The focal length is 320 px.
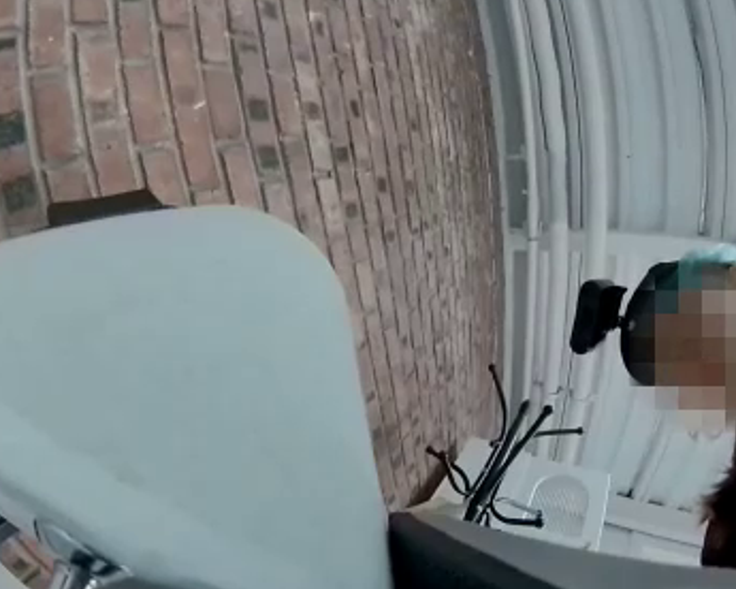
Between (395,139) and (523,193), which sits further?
(523,193)

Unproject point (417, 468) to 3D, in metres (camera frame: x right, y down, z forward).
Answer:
(0.163, 0.573, 0.959)

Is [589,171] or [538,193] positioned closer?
[589,171]

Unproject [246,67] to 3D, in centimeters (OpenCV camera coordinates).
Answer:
(-19.2, -37.0, 46.7)

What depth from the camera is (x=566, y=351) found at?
1.448 meters

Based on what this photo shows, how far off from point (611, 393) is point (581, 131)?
150.9 cm

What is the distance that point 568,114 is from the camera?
4.233 feet

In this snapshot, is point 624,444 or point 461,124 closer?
point 461,124

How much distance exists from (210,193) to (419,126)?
640 millimetres

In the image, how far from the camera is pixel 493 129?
4.417 ft

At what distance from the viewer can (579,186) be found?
1.440 meters

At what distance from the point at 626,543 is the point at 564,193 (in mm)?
2294

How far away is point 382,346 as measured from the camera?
776mm

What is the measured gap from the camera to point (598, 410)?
1712 mm

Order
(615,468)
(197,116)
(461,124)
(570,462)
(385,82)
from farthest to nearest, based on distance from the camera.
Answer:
(615,468), (570,462), (461,124), (385,82), (197,116)

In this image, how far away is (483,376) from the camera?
4.605 feet

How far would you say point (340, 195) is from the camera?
0.646 m

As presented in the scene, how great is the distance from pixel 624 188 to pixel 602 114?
0.515m

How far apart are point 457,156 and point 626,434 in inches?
79.21

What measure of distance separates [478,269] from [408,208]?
1.821 feet

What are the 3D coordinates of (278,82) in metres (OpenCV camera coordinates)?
(-0.152, -0.368, 0.515)

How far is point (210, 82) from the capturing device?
0.424 m

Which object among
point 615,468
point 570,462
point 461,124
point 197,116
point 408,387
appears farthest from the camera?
point 615,468
